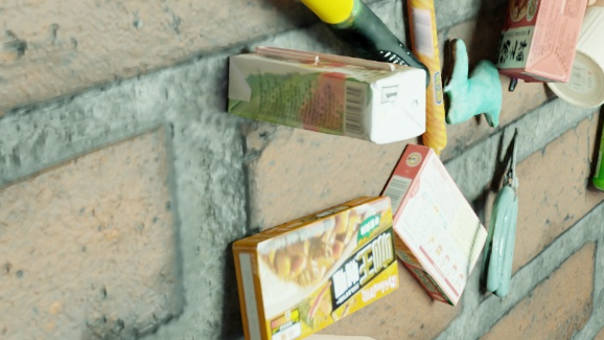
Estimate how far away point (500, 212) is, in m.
0.932
